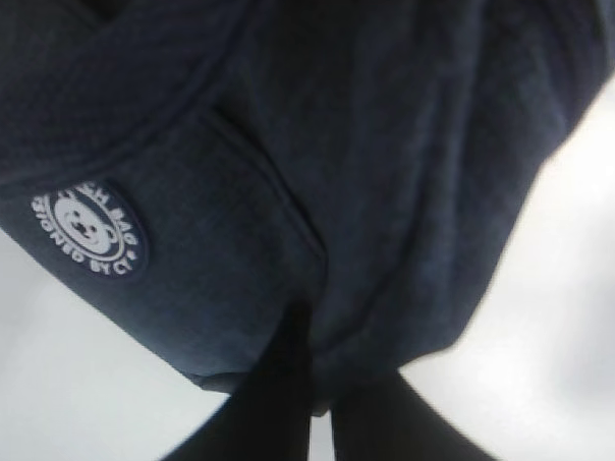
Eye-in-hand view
- pixel column 280, row 350 or pixel column 563, row 362 in front: pixel column 280, row 350
- range to pixel column 521, row 459: 244mm
- pixel column 515, row 380 z distance from camera: 245mm
- range to pixel column 42, row 348: 194mm
- proximity winner pixel column 248, row 443 vs pixel column 596, row 165: pixel column 248, row 443
- pixel column 515, row 380 to pixel column 280, row 350 straight line: 189mm
